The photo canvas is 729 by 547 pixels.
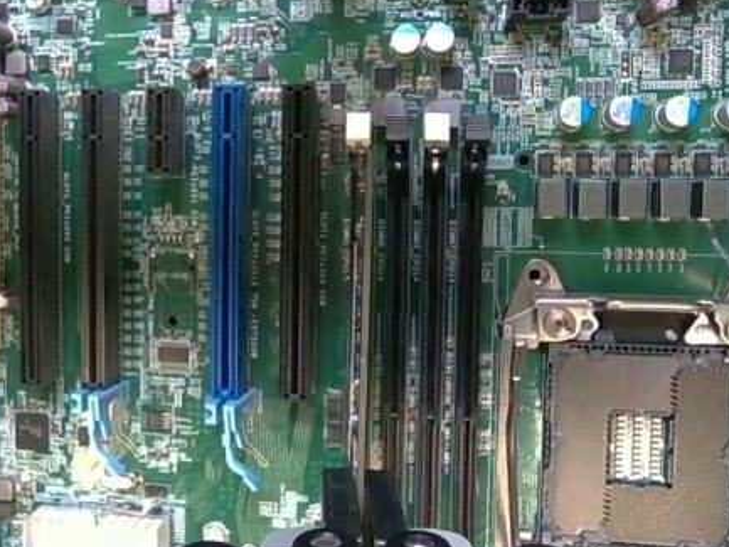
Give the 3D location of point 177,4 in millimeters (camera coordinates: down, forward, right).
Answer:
(-81, 192, -56)

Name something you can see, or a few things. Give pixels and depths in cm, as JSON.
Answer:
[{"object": "ram", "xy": [366, 315], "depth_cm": 19.2}, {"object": "open CPU socket", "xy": [635, 435], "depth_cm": 19.2}]

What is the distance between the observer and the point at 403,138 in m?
0.17

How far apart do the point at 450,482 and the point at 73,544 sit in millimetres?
115

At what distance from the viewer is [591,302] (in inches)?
7.34

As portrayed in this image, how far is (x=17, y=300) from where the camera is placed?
0.19m

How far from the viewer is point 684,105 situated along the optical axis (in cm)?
17.7

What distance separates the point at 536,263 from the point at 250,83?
0.321ft

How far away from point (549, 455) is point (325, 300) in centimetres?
7.7

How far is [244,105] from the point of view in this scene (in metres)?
0.19

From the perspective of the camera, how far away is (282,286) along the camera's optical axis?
189 mm

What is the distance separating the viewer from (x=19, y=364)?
0.671 ft

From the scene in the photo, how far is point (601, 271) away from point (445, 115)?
63mm

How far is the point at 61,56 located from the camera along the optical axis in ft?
0.64

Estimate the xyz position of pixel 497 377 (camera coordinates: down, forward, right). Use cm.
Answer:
(2.9, 19.4, 3.7)
